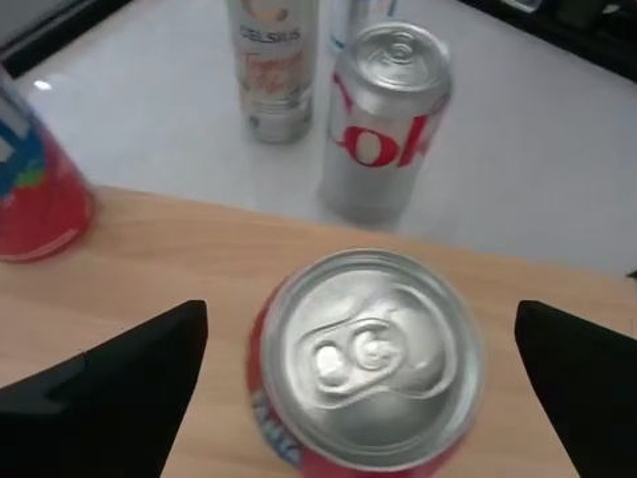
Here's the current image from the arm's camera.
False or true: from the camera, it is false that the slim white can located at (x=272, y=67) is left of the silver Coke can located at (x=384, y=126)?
false

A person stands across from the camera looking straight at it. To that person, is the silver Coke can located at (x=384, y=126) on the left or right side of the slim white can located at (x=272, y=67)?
left

